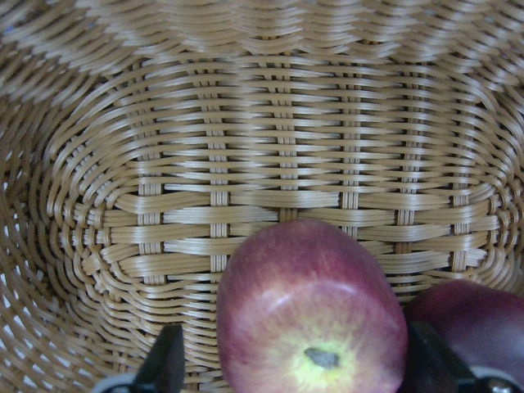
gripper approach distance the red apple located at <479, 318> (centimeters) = 0.6
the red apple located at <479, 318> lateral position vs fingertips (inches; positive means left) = -3.2
